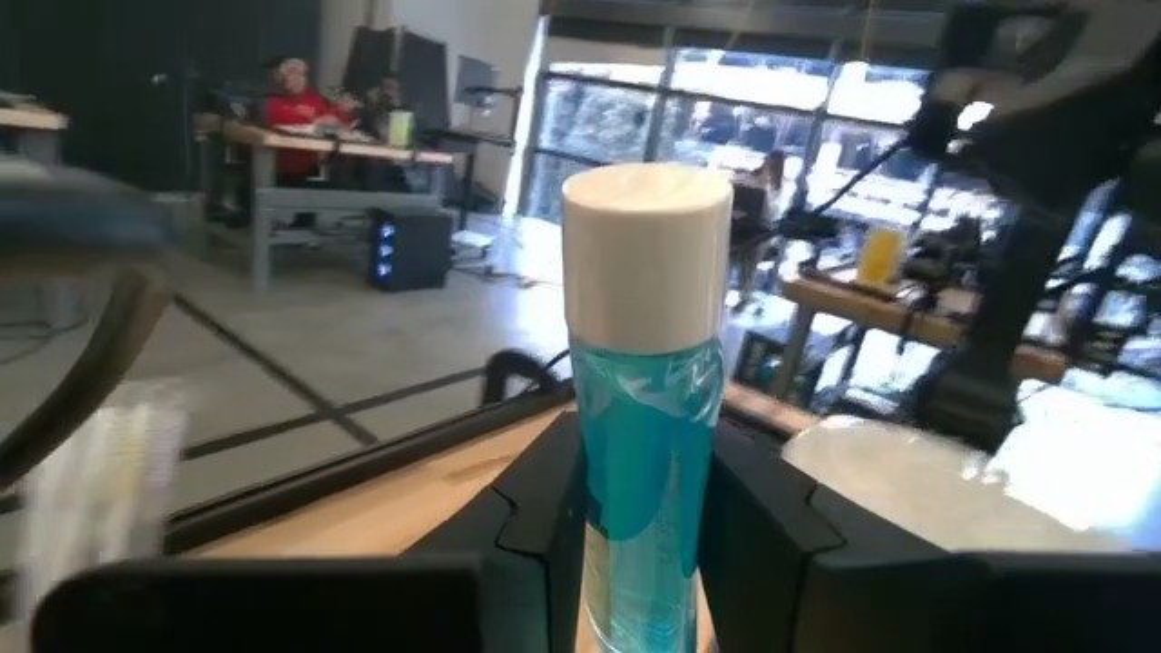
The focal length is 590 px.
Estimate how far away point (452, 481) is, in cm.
50.1
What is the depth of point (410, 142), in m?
3.633
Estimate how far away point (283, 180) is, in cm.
323.4
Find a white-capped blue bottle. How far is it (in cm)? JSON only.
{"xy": [646, 209], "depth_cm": 6.7}
